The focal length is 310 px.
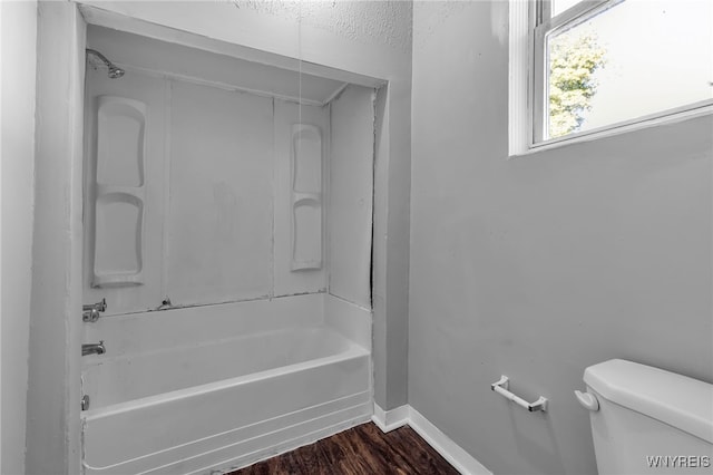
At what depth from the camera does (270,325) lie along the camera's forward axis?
2385 mm

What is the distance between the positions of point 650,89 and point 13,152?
191 centimetres

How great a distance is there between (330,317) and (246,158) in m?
1.35

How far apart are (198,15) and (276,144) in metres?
1.16

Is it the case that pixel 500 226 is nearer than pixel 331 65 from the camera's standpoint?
Yes

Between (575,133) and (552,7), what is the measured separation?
55 cm

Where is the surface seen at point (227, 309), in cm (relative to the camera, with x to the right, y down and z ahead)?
(-92, 51, 224)

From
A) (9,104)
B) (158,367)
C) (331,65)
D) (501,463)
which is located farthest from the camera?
(158,367)

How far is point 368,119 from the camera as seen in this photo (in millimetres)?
1952

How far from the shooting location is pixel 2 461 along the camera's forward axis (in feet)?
3.02

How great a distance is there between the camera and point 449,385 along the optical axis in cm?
155

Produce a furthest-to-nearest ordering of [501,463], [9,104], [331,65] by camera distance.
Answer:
[331,65] → [501,463] → [9,104]

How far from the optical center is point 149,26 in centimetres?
124

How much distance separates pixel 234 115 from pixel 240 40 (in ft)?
3.20

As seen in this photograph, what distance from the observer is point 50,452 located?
3.69 ft

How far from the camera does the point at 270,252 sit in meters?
2.42

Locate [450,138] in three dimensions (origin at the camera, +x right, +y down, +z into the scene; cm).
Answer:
(46, -48, 154)

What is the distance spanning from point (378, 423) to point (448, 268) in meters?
1.00

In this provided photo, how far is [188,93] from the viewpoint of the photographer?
83.8 inches

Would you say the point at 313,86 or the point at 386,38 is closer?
the point at 386,38

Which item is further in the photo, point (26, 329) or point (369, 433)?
point (369, 433)

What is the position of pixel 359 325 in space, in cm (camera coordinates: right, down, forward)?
(2, 57, 205)

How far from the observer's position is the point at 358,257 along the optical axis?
2102 mm
